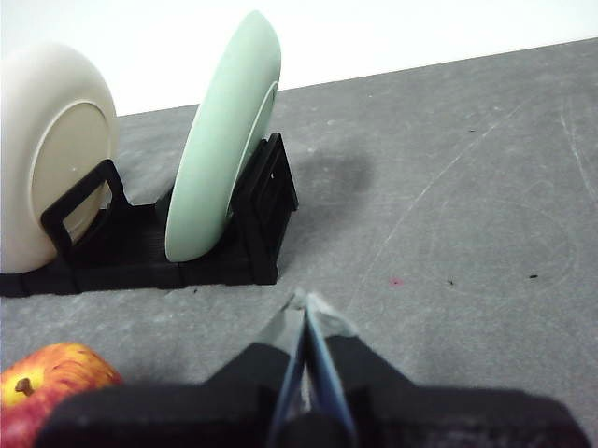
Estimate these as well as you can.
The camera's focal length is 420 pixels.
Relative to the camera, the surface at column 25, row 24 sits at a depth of 74 cm.
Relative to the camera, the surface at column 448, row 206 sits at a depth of 37 cm.
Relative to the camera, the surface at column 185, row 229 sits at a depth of 26 cm.
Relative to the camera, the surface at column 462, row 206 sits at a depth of 36 cm.
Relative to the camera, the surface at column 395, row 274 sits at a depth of 31 cm.
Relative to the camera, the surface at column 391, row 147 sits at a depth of 48 cm.
